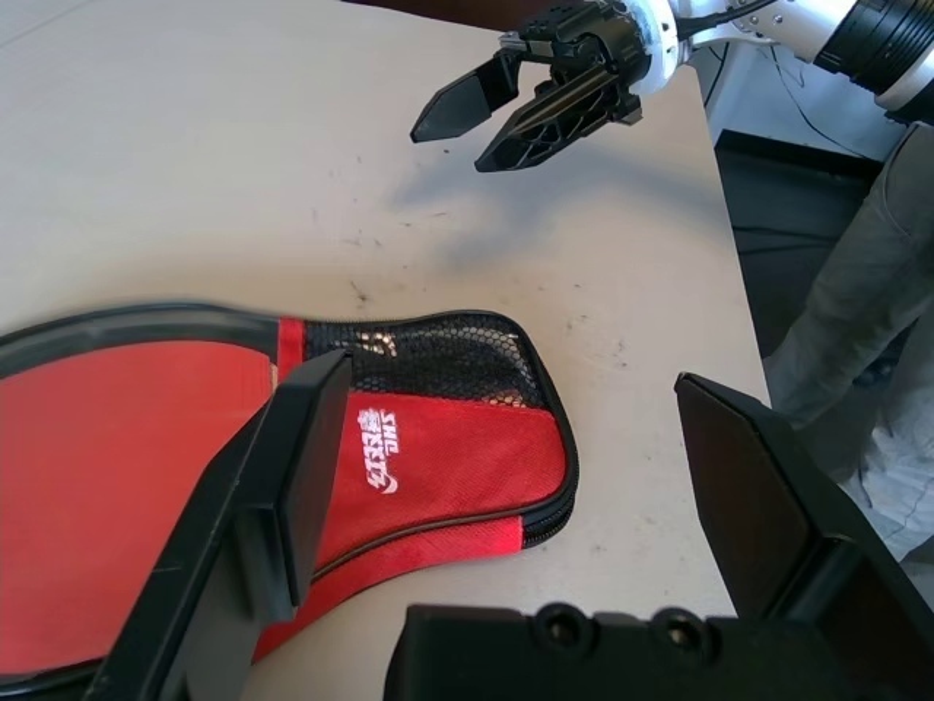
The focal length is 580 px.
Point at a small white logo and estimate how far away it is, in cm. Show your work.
Pixel: (377, 424)
Endpoints: (363, 453), (399, 448)
Apparent span = sqrt((399 - 363)^2 + (453 - 448)^2) = 36 px
Actual span ≈ 1.5 cm
Depth = focal length * actual span / apparent span = 580 * 1.5 / 36 = 24.2 cm
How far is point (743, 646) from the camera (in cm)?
5.9
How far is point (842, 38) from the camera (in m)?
0.30
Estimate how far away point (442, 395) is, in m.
0.27
